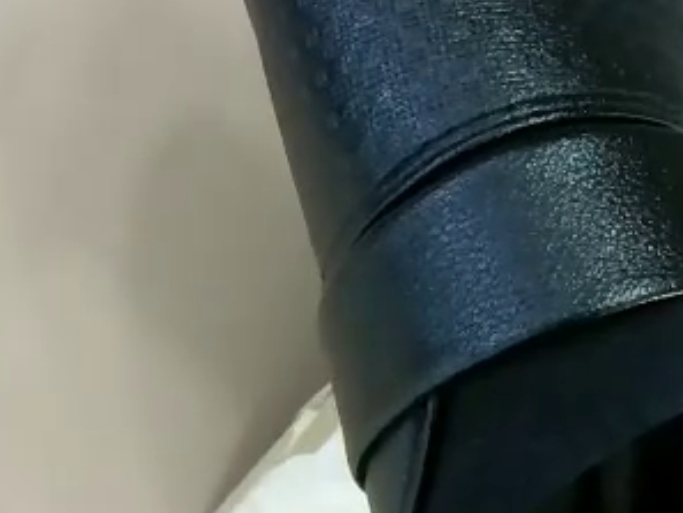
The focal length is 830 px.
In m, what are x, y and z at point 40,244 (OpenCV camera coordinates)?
(-0.141, -0.006, 0.376)

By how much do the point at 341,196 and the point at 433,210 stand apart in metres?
0.015

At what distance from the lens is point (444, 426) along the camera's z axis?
0.295ft

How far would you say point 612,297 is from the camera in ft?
0.281

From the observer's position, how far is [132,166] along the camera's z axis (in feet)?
1.200

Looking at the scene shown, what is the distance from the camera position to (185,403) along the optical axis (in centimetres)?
40.1

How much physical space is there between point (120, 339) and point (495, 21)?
1.069 ft

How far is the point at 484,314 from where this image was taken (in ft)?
0.290

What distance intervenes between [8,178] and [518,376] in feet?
1.088

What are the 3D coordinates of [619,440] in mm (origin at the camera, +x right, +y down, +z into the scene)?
(31, 20, 87)

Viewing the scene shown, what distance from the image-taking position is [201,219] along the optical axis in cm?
37.3

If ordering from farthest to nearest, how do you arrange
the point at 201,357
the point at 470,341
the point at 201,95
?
1. the point at 201,357
2. the point at 201,95
3. the point at 470,341

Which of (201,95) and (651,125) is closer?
(651,125)

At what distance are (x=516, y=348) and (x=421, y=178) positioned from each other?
0.076 ft

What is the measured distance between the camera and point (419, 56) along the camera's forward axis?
9.9 centimetres

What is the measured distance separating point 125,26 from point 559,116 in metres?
0.291

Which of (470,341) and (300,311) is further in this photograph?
(300,311)

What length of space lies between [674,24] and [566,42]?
0.83 inches

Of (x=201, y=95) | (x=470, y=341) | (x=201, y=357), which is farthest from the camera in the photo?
(x=201, y=357)

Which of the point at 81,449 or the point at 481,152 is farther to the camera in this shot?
the point at 81,449

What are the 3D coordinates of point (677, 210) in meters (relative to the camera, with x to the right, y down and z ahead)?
(0.038, -0.006, 0.090)

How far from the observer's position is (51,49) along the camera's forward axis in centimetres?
34.9

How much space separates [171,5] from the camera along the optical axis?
34.4 cm
